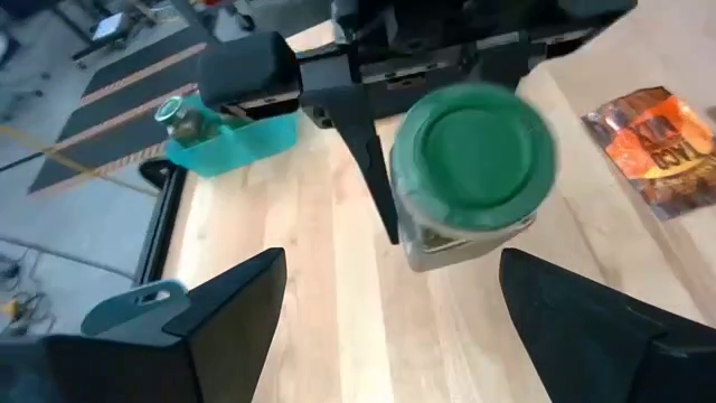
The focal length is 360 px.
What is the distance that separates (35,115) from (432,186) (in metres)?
4.928

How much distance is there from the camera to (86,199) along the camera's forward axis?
2.407 meters

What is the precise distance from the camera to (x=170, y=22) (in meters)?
3.592

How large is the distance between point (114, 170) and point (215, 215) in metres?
2.484

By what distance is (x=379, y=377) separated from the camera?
315mm

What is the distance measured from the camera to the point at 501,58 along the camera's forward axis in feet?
0.516

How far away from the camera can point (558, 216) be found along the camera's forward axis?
32.9cm

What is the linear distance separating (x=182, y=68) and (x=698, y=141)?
3.308 m

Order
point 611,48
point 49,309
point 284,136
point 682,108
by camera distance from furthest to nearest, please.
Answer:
point 49,309
point 284,136
point 611,48
point 682,108

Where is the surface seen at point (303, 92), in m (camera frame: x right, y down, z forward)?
(-0.025, -0.050, 0.161)

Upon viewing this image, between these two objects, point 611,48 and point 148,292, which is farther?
point 611,48

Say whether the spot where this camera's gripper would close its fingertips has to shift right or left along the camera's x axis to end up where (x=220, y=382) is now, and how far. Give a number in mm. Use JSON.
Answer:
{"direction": "left", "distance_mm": 37}

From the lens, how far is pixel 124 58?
11.613 feet

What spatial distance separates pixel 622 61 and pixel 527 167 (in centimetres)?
40.7

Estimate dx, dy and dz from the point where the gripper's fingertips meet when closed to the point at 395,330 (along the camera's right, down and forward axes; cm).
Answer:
(2.2, 9.6, 22.2)

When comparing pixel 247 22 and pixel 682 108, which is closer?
pixel 682 108

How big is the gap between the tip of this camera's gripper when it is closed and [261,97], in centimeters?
10.0

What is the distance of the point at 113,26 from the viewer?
3795 millimetres

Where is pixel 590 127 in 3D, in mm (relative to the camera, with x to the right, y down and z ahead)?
(228, -77, 357)

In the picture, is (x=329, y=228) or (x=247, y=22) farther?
(x=247, y=22)

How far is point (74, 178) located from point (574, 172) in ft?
10.694

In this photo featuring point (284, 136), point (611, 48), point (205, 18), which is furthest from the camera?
point (205, 18)

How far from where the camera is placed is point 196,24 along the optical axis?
2104mm

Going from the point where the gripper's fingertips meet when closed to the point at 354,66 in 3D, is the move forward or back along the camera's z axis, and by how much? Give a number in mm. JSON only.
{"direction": "forward", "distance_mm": 59}

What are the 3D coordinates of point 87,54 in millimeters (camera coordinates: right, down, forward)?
(-3064, -1691, 4028)

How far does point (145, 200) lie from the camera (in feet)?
7.066
